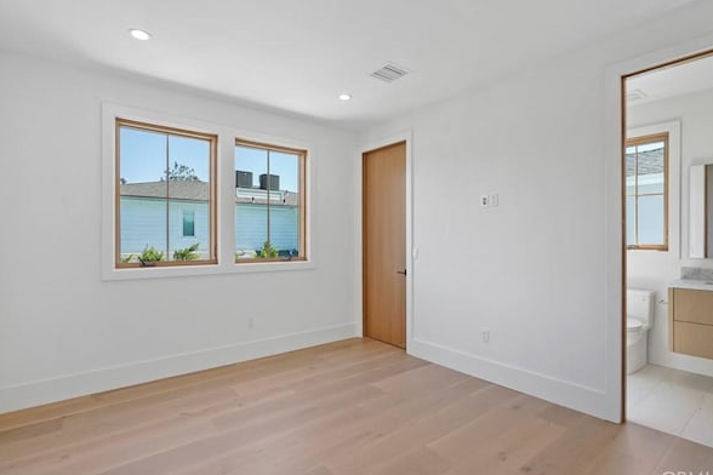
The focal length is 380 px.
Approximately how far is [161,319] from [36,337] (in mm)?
859

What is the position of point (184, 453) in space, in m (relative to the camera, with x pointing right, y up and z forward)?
(-1.01, -1.27, 2.22)

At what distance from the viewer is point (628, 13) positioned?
229 centimetres

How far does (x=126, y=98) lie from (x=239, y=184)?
124cm

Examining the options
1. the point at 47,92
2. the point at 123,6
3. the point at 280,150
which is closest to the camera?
the point at 123,6

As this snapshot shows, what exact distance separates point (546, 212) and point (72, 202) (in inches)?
147

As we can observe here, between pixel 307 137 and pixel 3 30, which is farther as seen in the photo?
pixel 307 137

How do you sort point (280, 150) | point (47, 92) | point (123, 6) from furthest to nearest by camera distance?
point (280, 150), point (47, 92), point (123, 6)

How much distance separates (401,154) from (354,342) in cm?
229

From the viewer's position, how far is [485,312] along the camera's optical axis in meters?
3.38

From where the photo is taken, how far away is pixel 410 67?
9.72 feet

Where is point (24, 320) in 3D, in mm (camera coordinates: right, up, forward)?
(-2448, -612, 2756)

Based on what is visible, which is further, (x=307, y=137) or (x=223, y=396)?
(x=307, y=137)

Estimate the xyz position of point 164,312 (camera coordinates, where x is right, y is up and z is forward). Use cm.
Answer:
(-174, -67, 339)

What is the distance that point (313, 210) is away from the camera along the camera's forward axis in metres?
4.43

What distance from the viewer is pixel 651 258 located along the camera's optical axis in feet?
12.3

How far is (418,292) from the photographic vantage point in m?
4.02

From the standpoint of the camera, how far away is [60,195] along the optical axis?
114 inches

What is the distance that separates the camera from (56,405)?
2811 mm

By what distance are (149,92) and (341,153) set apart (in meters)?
2.17

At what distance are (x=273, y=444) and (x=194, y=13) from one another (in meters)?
2.67

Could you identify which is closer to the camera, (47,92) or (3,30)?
(3,30)

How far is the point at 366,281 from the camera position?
15.7ft
